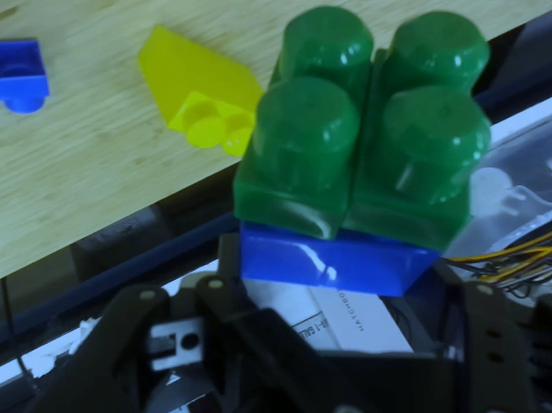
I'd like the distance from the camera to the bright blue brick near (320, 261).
13.6 cm
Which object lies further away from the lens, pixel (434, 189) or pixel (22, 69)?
pixel (22, 69)
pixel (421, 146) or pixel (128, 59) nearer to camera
pixel (421, 146)
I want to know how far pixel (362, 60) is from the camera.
11.6 cm
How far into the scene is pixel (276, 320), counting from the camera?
9.7 cm
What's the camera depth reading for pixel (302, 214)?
11.7 cm
